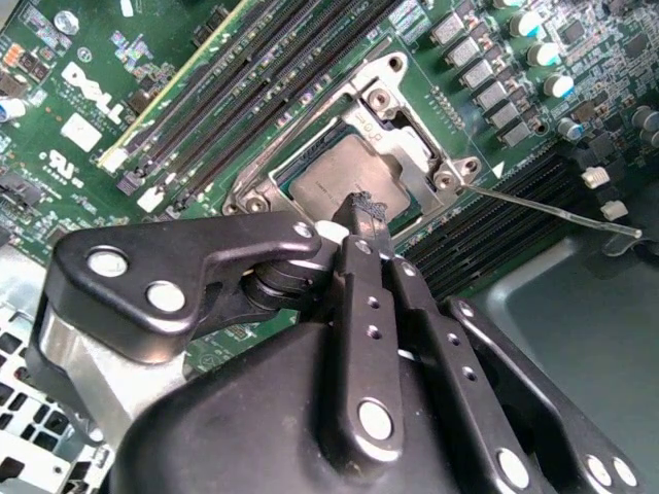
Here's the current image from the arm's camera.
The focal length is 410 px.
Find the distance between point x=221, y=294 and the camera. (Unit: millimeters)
Roughly 99 mm.

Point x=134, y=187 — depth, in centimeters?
Roughly 16.3 cm from the viewpoint.

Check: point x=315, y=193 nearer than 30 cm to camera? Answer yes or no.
yes

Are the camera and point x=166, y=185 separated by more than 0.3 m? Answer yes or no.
no

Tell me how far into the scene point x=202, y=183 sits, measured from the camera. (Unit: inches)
The depth is 7.0 in.

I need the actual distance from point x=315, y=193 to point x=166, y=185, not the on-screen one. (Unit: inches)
It comes to 2.5 in.

